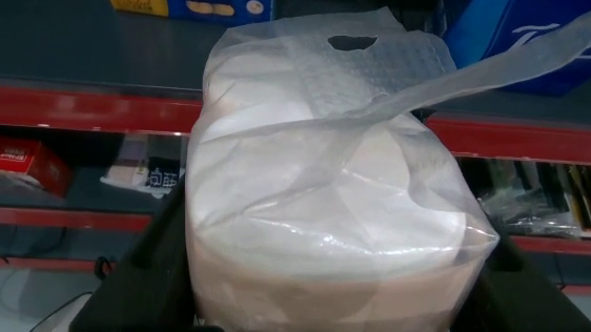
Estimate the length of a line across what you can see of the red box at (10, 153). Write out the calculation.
True span ≈ 7.0 cm
Edge pixels: (6, 178), (13, 139)
Span in pixels = √((13 - 6)² + (178 - 139)²) = 40 px
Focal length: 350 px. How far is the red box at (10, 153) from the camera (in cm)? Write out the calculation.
Distance = focal length × true span / span in pixels = 350 × 7.0 / 40 = 61.2 cm
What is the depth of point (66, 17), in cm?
34.5
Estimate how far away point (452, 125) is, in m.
0.34
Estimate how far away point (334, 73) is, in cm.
10.8
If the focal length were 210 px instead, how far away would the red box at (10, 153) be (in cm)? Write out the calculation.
Distance = focal length × true span / span in pixels = 210 × 7.0 / 40 = 36.8 cm
